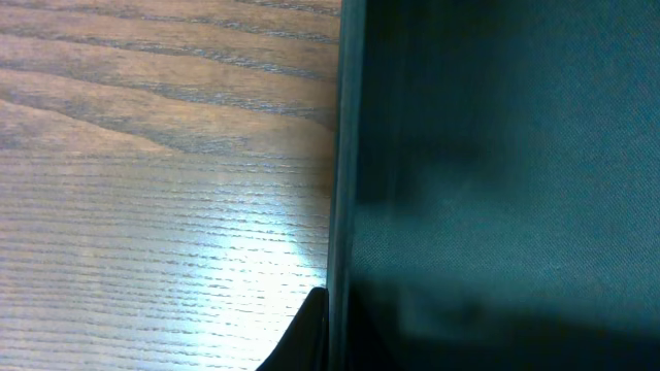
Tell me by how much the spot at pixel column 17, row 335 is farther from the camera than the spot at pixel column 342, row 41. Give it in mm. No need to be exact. 22
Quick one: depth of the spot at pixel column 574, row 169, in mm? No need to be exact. 121
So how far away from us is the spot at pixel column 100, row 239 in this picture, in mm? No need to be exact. 137
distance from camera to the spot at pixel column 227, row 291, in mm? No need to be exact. 137
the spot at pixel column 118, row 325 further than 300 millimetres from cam No
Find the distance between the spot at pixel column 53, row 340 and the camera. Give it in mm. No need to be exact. 144
